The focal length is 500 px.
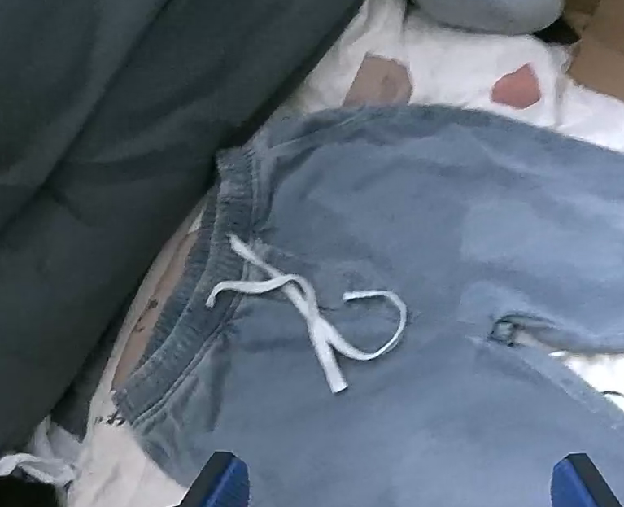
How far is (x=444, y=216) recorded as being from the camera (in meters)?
0.536

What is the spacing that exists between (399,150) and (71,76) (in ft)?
1.173

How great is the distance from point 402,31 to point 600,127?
0.293m

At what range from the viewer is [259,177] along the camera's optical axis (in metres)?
0.540

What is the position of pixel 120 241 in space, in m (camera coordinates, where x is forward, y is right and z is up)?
(0.498, -0.200, 0.018)

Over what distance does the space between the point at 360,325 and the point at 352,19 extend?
1.247 ft

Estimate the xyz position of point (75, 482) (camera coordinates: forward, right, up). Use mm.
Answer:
(461, -268, -231)

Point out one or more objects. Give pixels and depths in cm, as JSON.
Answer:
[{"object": "dark green duvet", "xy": [15, 125], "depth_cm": 35.2}, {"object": "white drawstring", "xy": [307, 306], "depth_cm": 49.1}]

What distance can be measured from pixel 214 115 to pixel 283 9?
0.138m

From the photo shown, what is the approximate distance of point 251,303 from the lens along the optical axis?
515 millimetres

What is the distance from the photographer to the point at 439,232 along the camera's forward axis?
0.530 meters

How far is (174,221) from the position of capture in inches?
22.19

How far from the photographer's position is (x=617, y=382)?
45.2cm

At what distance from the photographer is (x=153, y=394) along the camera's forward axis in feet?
1.572

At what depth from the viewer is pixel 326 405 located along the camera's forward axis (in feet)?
1.544
